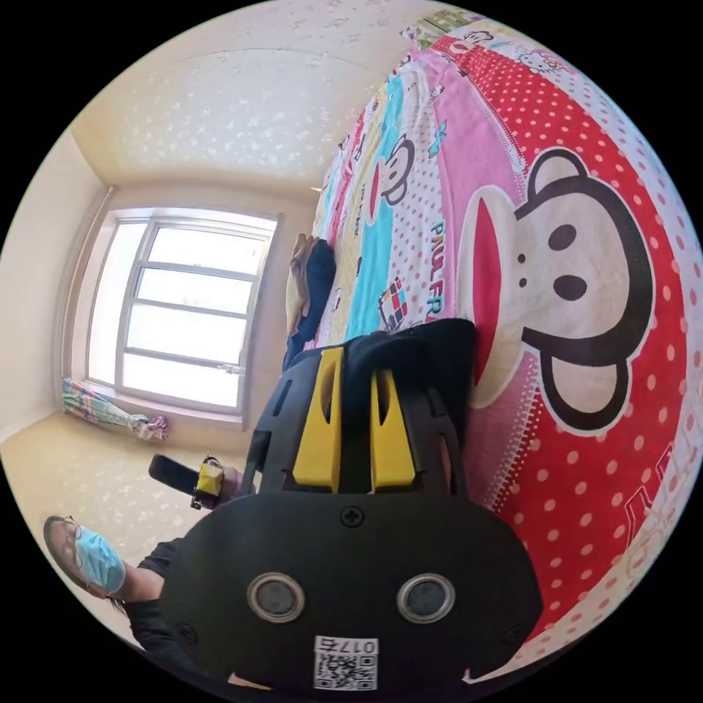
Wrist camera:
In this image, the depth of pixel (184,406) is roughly 1393 millimetres.
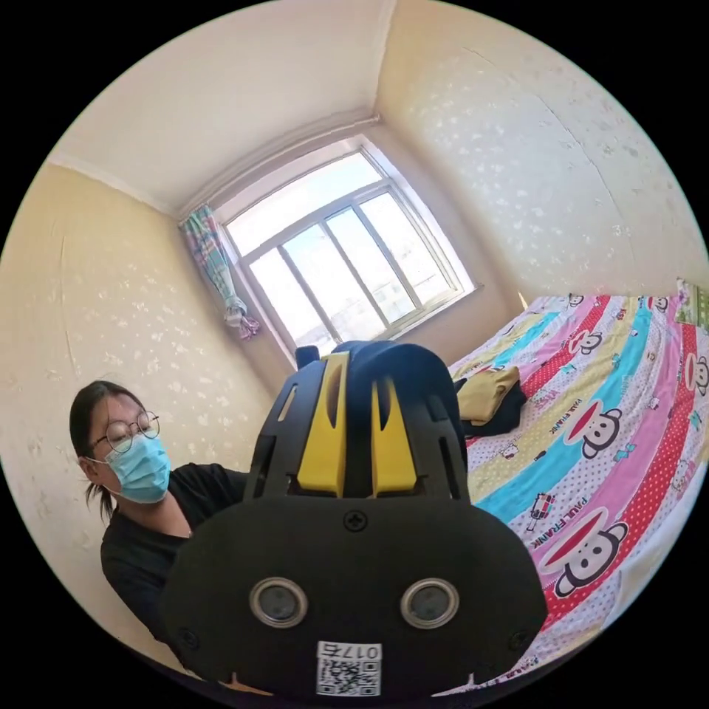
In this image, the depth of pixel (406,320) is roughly 1765 millimetres.
